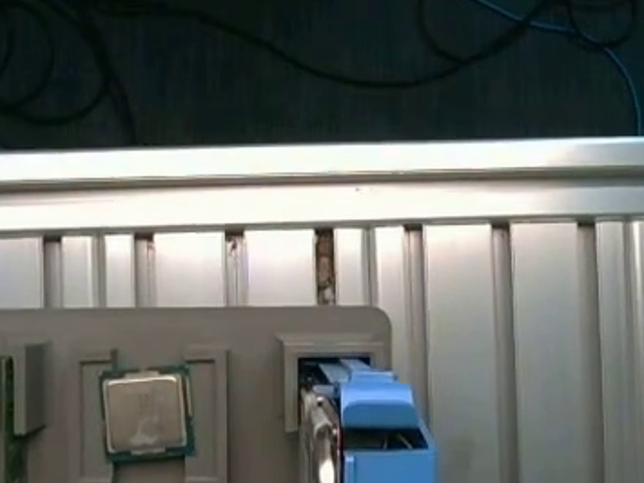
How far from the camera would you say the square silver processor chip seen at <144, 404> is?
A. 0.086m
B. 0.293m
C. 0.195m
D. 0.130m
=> B. 0.293m
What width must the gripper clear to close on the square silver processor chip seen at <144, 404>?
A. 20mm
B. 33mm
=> B. 33mm
